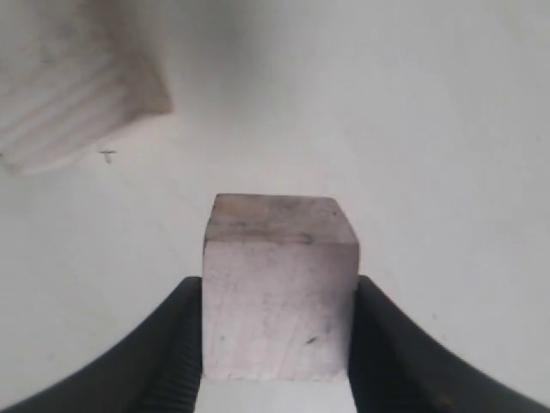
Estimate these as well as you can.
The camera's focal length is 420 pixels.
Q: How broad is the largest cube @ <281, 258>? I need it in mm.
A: roughly 33 mm
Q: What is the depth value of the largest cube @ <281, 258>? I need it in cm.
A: Around 9.1 cm.
